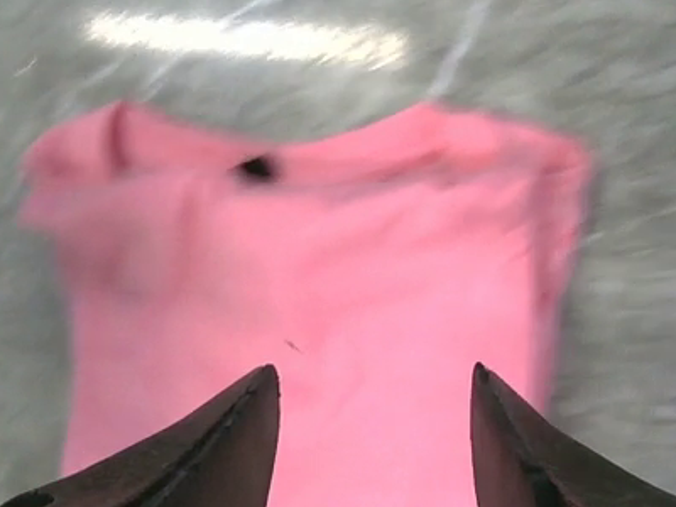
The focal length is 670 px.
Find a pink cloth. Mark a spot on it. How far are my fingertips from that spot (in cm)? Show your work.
Where the fingertips would meet: pixel (371, 383), depth ≈ 14.9 cm
Pink cloth: pixel (403, 252), depth ≈ 26.8 cm
Forward = object depth - fingertip depth = 26.8 - 14.9 = 11.9 cm
Right of the fingertips ≈ 0.8 cm
Down from the fingertips ≈ -3.8 cm
Total distance = sqrt(forward^2 + right^2 + down^2) = sqrt(11.9^2 + 0.8^2 + (-3.8)^2) = 12.5 cm
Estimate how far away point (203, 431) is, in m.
0.104
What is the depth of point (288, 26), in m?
0.265
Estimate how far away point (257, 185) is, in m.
0.265
